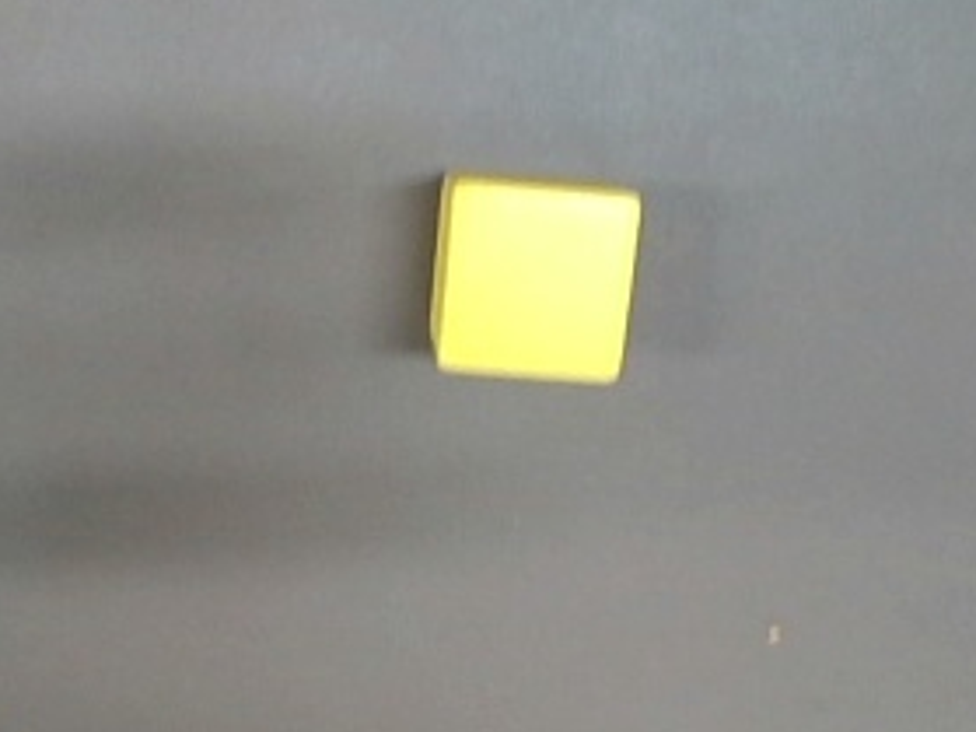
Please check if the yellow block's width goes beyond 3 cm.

yes

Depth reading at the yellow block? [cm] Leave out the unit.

35.5

